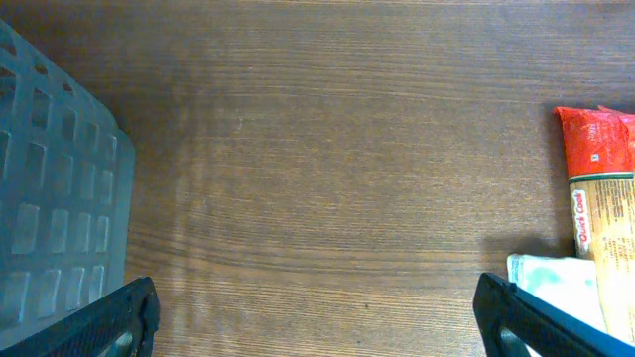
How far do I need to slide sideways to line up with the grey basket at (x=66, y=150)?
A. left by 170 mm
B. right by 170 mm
A
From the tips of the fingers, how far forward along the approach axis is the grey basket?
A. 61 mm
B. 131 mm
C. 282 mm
B
